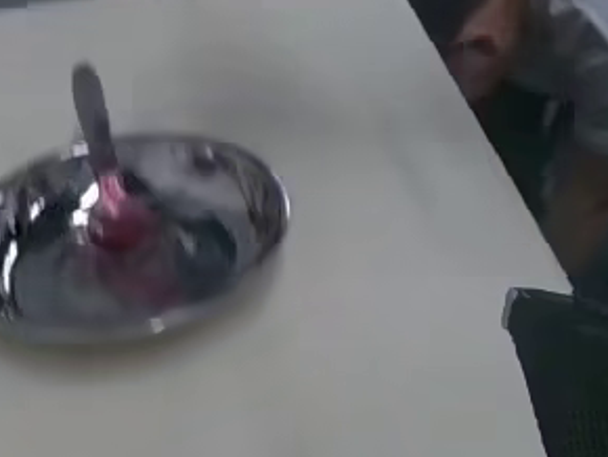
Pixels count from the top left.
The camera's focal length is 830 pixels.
Q: From where the camera stands, is the spot at pixel [451, 240] or the spot at pixel [9, 330] closer?
A: the spot at pixel [9, 330]
Q: Which is closer to where the photo was taken from, the spot at pixel [45, 296] or the spot at pixel [326, 95]?
A: the spot at pixel [45, 296]
Q: Looking at this photo, what's the depth of the spot at pixel [19, 325]?
A: 29.4 cm
Q: distance camera the spot at pixel [49, 191]
A: 36.4 cm
Q: How far does the camera sit from the spot at pixel [219, 101]?
A: 47.9 cm
Q: Between the spot at pixel [451, 240] and the spot at pixel [9, 330], how far is it?
A: 18.1 cm
